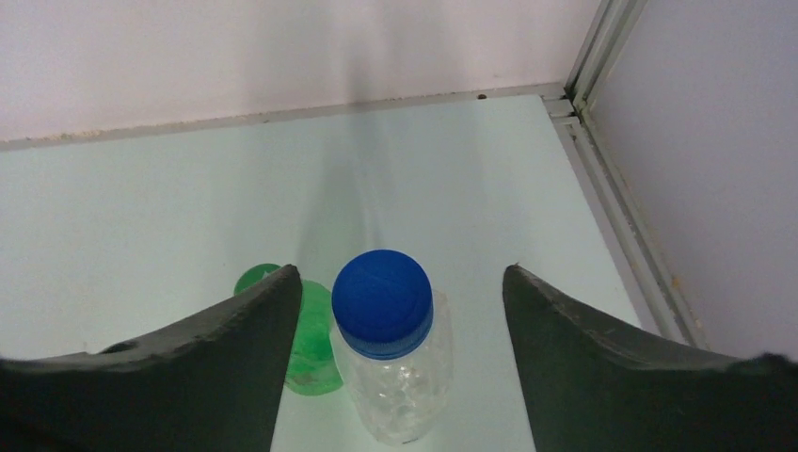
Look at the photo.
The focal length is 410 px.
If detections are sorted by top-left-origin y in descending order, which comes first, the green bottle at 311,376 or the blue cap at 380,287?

the green bottle

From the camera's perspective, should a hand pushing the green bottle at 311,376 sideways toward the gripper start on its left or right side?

left

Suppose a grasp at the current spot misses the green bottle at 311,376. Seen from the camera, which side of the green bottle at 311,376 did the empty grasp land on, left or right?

right

